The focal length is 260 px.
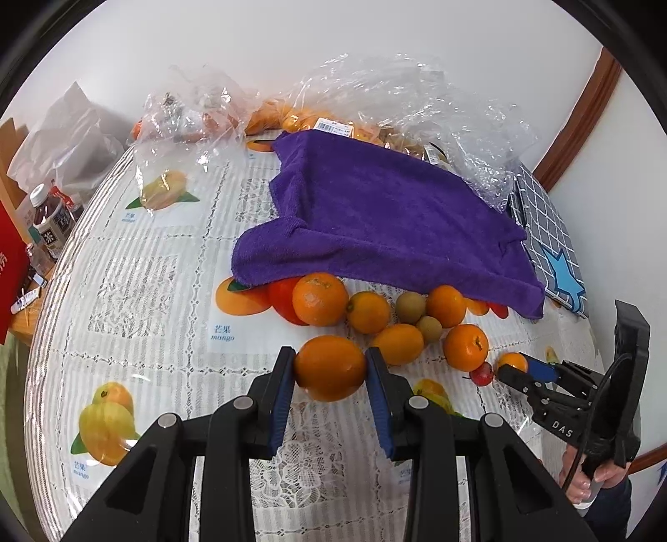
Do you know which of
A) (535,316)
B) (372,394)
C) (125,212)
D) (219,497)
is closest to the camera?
(219,497)

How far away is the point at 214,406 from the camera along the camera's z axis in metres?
0.144

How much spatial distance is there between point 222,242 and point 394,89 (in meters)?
0.383

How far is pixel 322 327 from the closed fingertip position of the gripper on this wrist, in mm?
66

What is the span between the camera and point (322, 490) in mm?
130

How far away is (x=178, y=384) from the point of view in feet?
0.473

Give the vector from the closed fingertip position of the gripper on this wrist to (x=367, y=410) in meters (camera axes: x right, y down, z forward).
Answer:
(0.028, 0.053, 0.039)

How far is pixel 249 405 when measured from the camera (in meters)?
0.076

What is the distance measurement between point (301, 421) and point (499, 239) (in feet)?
1.217

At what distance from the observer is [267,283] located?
0.668 ft

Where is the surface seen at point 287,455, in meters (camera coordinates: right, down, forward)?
(-0.027, 0.107, 0.138)

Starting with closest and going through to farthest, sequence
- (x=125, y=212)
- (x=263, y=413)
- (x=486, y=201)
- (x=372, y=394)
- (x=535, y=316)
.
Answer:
1. (x=263, y=413)
2. (x=372, y=394)
3. (x=125, y=212)
4. (x=535, y=316)
5. (x=486, y=201)

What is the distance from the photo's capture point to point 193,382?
0.148m

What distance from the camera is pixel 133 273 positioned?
0.173 metres

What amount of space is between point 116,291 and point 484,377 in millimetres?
329

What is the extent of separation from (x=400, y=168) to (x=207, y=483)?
393 mm

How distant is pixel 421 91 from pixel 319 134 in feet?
0.719

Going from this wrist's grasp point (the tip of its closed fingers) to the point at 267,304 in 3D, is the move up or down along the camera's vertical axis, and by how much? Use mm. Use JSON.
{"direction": "up", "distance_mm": 23}

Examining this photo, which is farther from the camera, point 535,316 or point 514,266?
point 514,266

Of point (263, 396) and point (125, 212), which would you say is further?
point (125, 212)

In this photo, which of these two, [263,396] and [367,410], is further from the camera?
[367,410]

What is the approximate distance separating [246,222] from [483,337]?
24.2 centimetres

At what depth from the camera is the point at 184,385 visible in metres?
0.145

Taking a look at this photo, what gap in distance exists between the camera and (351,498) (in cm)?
13.0

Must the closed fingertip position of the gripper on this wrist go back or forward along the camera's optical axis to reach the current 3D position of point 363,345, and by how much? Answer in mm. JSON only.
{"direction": "forward", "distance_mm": 68}

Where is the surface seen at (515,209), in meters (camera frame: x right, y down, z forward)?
(0.354, -0.152, 0.376)

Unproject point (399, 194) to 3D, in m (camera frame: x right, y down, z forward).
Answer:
(0.094, -0.128, 0.319)
